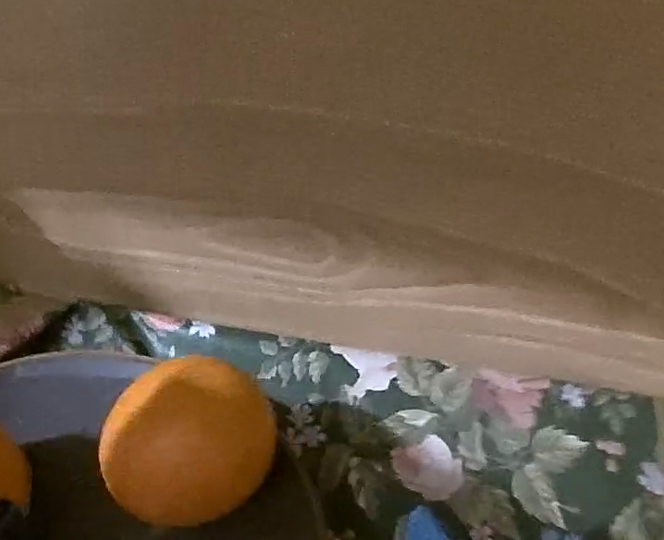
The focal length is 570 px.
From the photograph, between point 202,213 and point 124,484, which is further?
point 202,213

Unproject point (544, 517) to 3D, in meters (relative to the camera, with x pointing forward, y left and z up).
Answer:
(0.227, -0.100, -0.104)

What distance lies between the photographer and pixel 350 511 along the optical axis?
21.8cm

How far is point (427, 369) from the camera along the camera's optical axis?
0.884ft

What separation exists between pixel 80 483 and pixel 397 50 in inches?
8.39

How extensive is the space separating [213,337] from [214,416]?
0.105 metres

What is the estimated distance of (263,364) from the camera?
10.53 inches

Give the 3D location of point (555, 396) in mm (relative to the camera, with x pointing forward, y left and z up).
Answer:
(267, -114, -58)

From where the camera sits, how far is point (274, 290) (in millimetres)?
289

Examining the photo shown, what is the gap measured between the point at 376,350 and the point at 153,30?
0.612 ft

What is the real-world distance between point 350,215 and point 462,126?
0.067 m

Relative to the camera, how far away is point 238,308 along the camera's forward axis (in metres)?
0.296

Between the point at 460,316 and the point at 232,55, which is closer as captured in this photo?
the point at 232,55

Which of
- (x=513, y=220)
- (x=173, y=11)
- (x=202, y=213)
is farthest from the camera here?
(x=202, y=213)

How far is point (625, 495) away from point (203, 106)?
26.5 centimetres

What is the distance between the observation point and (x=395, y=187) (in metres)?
0.249

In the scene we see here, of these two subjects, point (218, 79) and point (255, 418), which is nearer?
point (255, 418)

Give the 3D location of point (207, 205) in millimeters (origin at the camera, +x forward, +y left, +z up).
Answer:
(267, 58, 31)

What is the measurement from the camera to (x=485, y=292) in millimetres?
271

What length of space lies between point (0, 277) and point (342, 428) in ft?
0.749

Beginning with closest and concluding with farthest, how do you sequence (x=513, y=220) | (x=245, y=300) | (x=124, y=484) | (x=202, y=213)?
(x=124, y=484) < (x=513, y=220) < (x=202, y=213) < (x=245, y=300)

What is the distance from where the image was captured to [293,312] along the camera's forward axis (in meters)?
0.293

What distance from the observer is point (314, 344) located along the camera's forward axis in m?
0.276
